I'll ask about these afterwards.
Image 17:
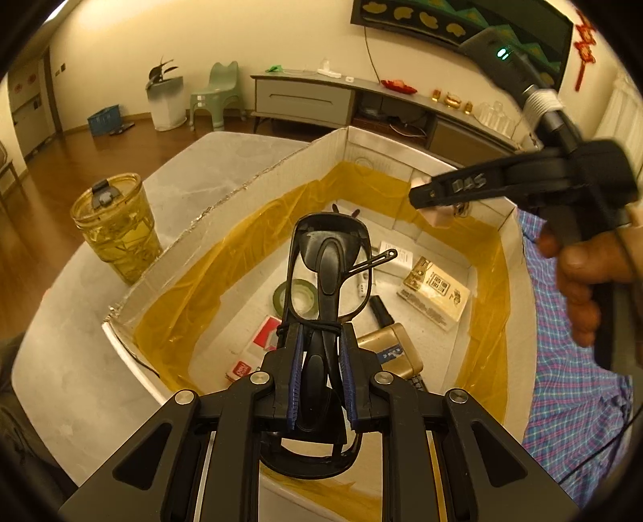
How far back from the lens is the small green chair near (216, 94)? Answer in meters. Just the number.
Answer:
1.31
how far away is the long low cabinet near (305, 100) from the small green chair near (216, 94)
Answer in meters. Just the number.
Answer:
0.66
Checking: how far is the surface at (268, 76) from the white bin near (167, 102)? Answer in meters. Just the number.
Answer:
0.95
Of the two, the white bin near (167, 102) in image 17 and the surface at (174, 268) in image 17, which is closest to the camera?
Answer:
surface at (174, 268) in image 17
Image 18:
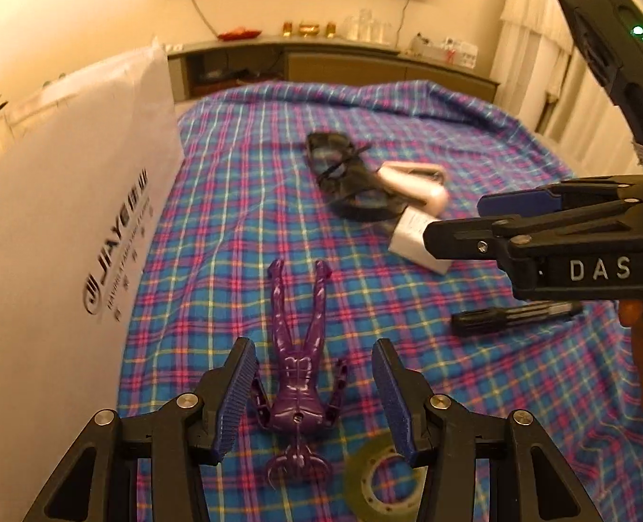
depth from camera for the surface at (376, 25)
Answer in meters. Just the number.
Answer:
1.17
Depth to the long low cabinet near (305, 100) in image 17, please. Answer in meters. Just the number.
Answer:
1.25
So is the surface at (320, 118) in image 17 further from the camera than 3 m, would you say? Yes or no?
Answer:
No.
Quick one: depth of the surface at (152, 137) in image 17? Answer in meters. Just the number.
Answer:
1.56
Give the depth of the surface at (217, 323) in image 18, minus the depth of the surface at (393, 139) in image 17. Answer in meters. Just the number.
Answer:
-1.17
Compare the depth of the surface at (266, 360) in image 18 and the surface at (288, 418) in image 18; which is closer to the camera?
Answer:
surface at (288, 418) in image 18
